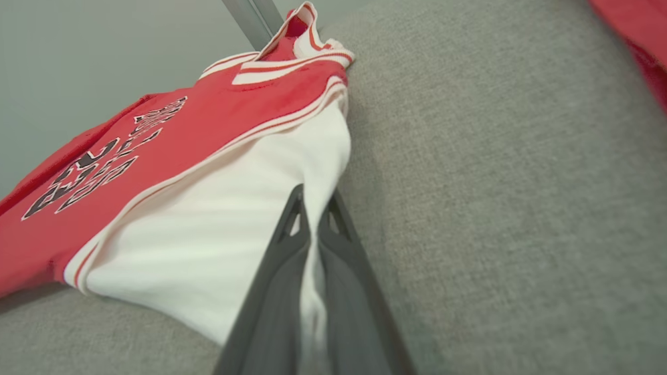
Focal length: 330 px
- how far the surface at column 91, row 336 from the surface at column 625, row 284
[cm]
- Approx. 18.7 centimetres.
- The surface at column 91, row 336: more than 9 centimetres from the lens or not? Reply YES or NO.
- YES.
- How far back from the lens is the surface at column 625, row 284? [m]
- Approx. 0.083 metres.
